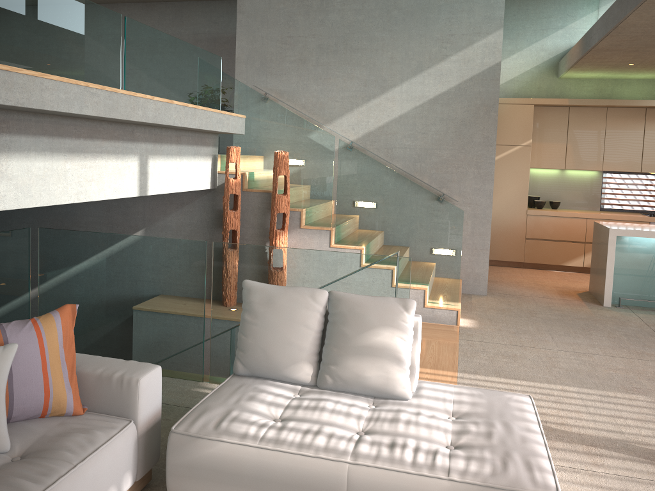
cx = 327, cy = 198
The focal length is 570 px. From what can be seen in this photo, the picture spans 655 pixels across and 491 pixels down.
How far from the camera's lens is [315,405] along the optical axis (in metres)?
2.66

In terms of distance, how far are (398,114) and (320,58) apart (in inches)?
47.9

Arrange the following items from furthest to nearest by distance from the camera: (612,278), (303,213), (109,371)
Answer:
(612,278) > (303,213) > (109,371)

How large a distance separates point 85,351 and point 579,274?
22.6 feet

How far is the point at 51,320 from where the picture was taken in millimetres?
2508

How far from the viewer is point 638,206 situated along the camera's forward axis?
886 cm

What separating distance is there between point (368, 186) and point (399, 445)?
3.55 m

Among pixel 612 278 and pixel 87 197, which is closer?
pixel 87 197

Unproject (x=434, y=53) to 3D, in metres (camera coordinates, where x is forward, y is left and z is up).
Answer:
(6.73, -1.27, 1.72)

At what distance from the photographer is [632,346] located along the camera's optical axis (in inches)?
199

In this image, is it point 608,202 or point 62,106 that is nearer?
point 62,106

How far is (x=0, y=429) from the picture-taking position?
218 cm

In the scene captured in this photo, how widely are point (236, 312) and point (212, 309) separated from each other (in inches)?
7.2

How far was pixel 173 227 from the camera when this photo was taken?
6124 mm

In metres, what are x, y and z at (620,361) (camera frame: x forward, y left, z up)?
(4.64, -2.41, -1.34)

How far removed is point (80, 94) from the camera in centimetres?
337

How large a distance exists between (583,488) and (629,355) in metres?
2.40

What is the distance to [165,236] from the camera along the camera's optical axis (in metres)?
6.15

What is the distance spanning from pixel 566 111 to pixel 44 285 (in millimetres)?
7429

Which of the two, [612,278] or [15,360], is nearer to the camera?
[15,360]

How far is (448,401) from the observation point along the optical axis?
2.81 metres

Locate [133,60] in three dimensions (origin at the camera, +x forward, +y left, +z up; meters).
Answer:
(4.22, 1.45, 1.03)

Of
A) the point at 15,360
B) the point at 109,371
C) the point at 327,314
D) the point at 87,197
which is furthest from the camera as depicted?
the point at 87,197
